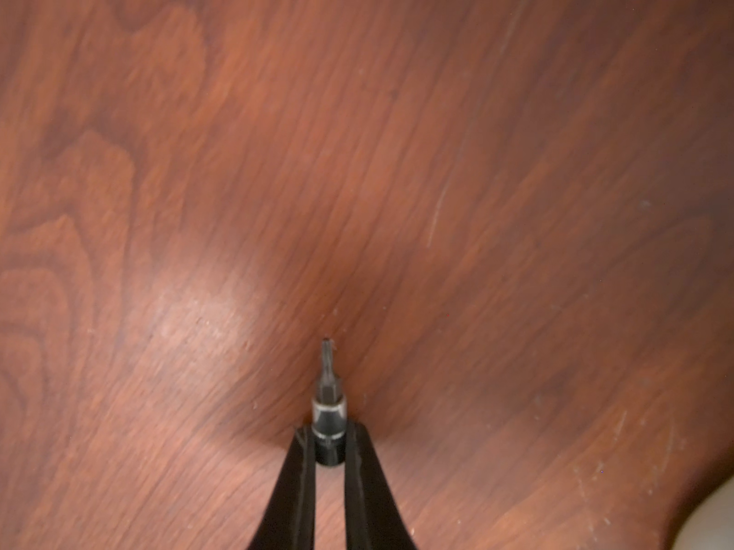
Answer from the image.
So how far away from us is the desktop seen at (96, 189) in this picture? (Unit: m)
0.068
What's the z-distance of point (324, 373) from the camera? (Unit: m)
0.088
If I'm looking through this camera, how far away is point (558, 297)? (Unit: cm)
9.5
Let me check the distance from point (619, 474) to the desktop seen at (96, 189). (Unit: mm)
178
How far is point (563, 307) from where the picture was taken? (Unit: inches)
3.8
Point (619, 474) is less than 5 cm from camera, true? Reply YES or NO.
NO
